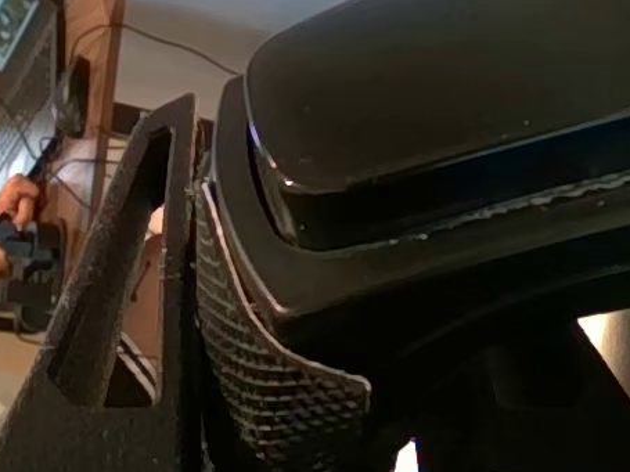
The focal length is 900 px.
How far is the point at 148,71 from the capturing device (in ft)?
5.883

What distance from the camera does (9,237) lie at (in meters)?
1.106

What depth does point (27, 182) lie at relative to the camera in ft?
3.991

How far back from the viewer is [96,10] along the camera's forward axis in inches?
45.12

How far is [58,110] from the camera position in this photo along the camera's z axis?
1180 mm

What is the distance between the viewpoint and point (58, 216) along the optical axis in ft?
3.769
